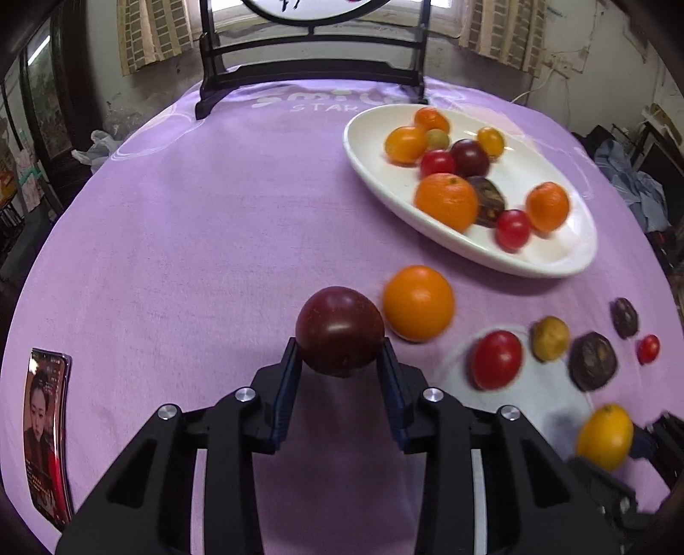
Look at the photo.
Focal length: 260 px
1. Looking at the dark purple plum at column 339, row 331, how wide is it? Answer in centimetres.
~3.6 cm
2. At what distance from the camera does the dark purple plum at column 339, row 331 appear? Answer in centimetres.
~9.9 cm
